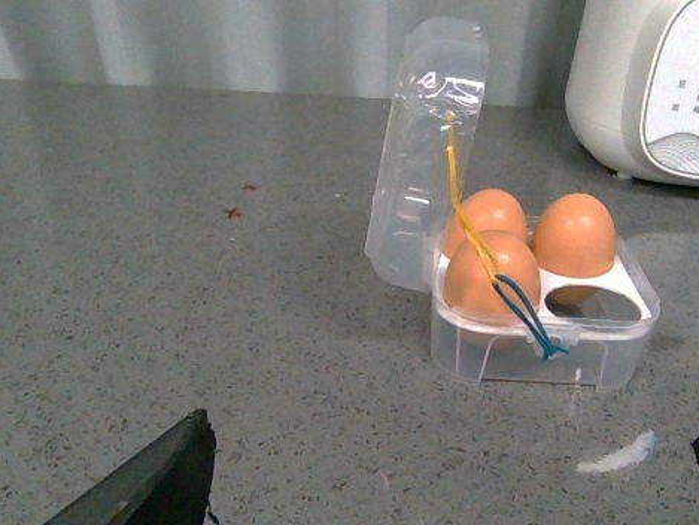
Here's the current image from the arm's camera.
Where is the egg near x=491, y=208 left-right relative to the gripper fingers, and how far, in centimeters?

Roughly 3.4 cm right for the egg near x=491, y=208.

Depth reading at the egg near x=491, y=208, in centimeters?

Maybe 28.5 cm.

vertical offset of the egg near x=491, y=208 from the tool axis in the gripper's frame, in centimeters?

It's 3.2 cm down in the gripper's frame.

